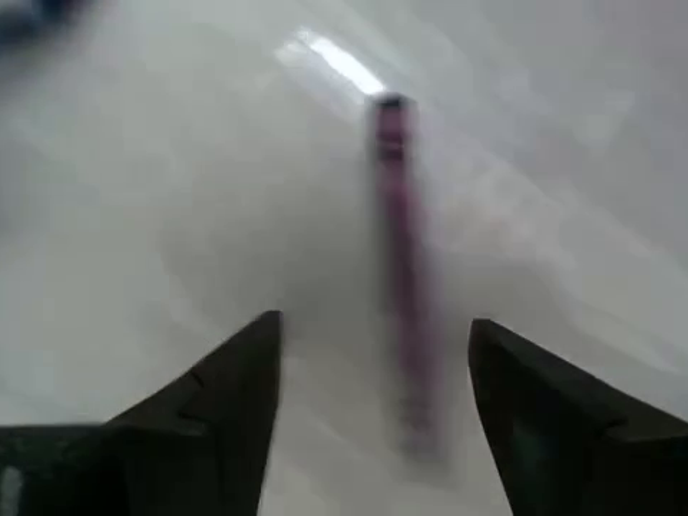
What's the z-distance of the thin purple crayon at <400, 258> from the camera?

Roughly 9.9 centimeters from the viewpoint.

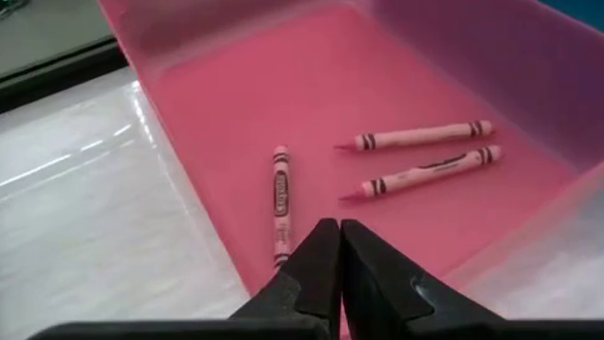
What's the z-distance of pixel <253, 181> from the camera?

Roughly 23.1 centimeters from the viewpoint.

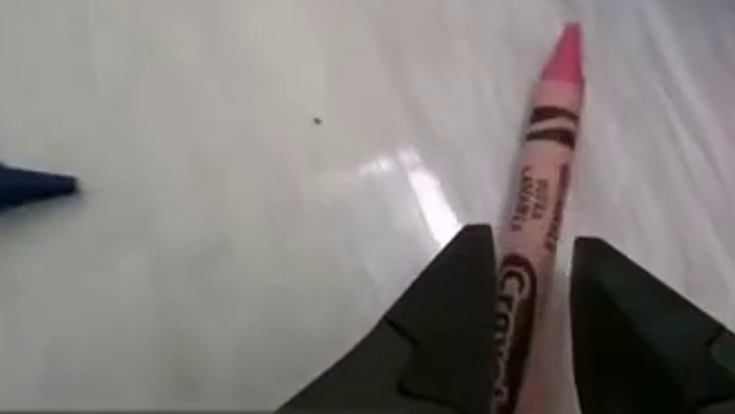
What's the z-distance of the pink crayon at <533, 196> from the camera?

Roughly 11.5 centimeters from the viewpoint.

